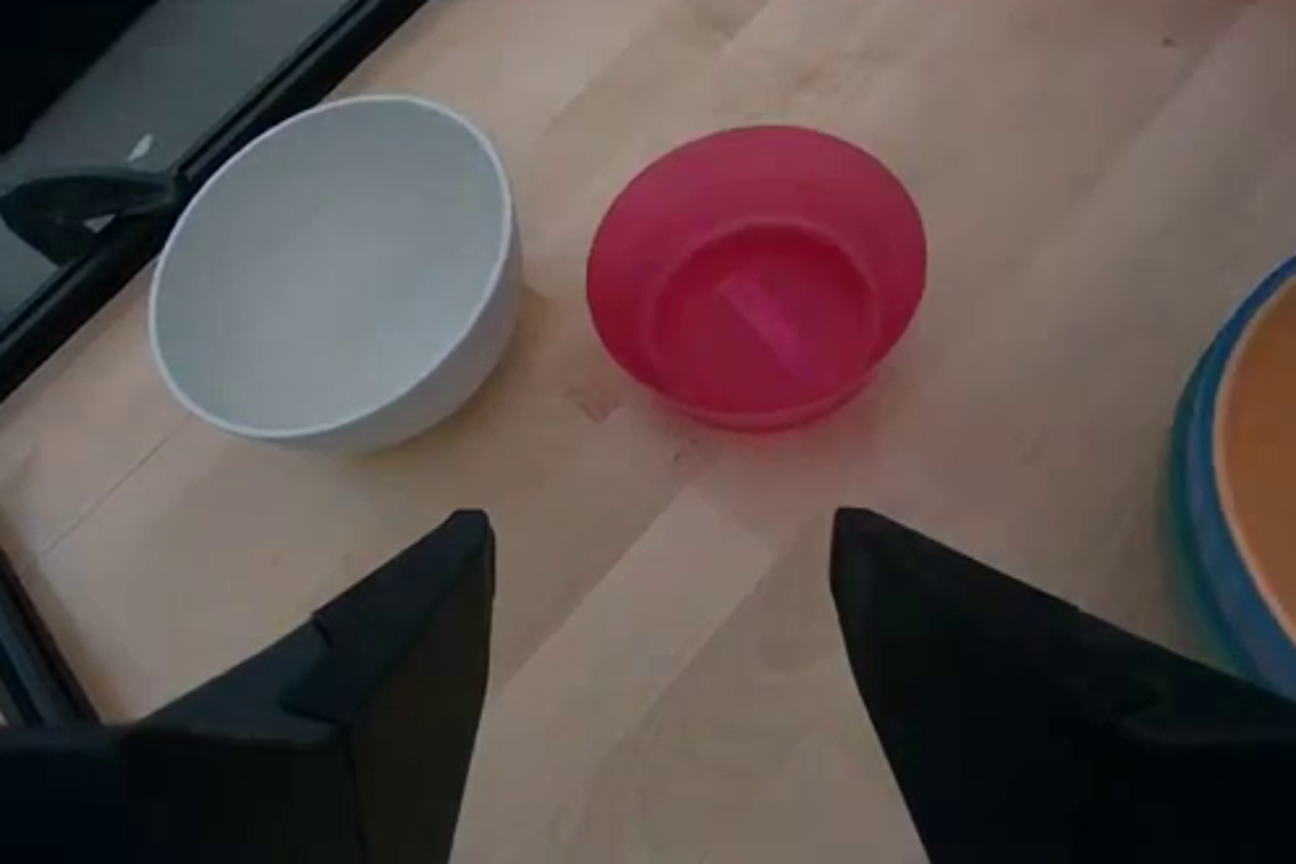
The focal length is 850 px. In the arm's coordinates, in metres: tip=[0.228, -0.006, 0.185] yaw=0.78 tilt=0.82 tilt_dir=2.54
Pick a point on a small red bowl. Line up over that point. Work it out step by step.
Small red bowl: at (757, 247)
Going straight down, the gripper lands at: (740, 712)
Offset right in the picture ≈ 0.021 m
Offset up in the picture ≈ 0.178 m
Picture right, in the arm's axes = (cos(yaw), sin(yaw)) = (cos(0.78), sin(0.78)) = (0.711, 0.703)
Picture up, in the arm's axes = (-sin(yaw), cos(yaw)) = (-0.703, 0.711)
Move = offset right * picture right + offset up * picture up = 0.021 * (0.711, 0.703) + 0.178 * (-0.703, 0.711) = (-0.110, 0.141) m
New position = tip + move = (0.228, -0.006) + (-0.110, 0.141) = (0.118, 0.135) m
Distance to move = sqrt((-0.110)^2 + 0.141^2) = 0.179 m
Lined up before the move (within 0.02 m)? 0.179 >= 0.02, so no
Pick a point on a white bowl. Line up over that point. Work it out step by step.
White bowl: at (339, 270)
Going straight down, the gripper lands at: (740, 712)
Offset right in the picture ≈ -0.167 m
Offset up in the picture ≈ 0.194 m
Picture right, in the arm's axes = (cos(yaw), sin(yaw)) = (cos(0.78), sin(0.78)) = (0.711, 0.703)
Picture up, in the arm's axes = (-sin(yaw), cos(yaw)) = (-0.703, 0.711)
Move = offset right * picture right + offset up * picture up = -0.167 * (0.711, 0.703) + 0.194 * (-0.703, 0.711) = (-0.255, 0.021) m
New position = tip + move = (0.228, -0.006) + (-0.255, 0.021) = (-0.027, 0.015) m
Distance to move = sqrt((-0.255)^2 + 0.021^2) = 0.256 m
Lined up before the move (within 0.02 m)? 0.256 >= 0.02, so no
